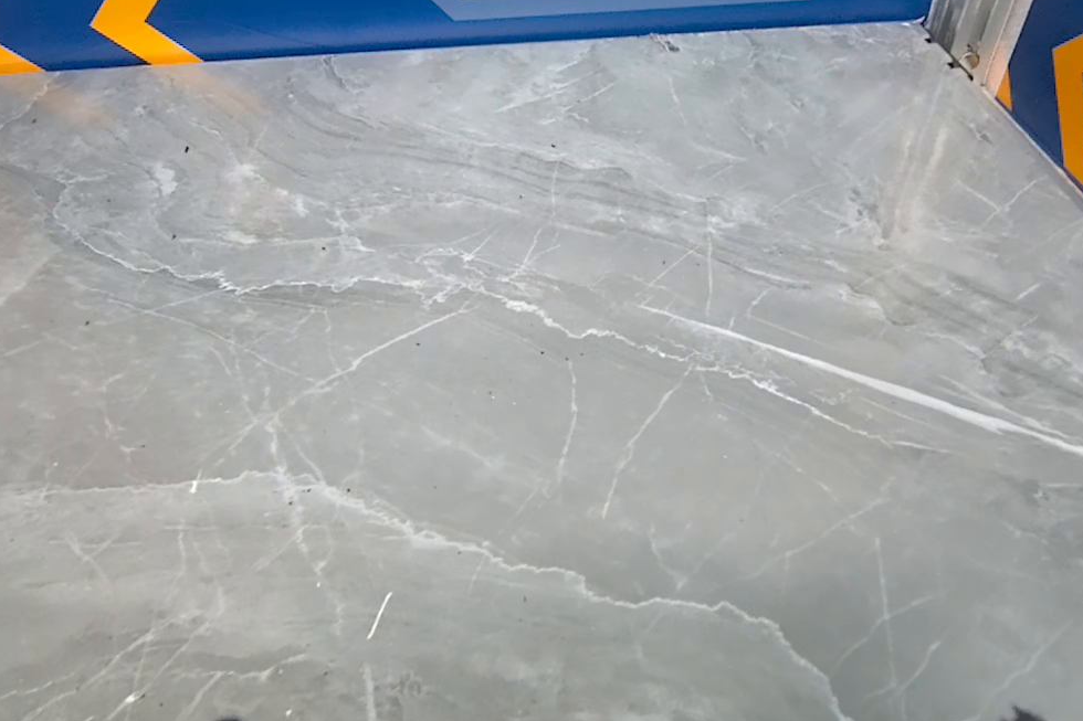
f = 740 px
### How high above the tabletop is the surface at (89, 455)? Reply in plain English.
Relative to the tabletop, the height of the surface at (89, 455) is 0.0 cm.

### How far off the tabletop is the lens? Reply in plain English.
The lens's height over the tabletop is 18.3 cm.

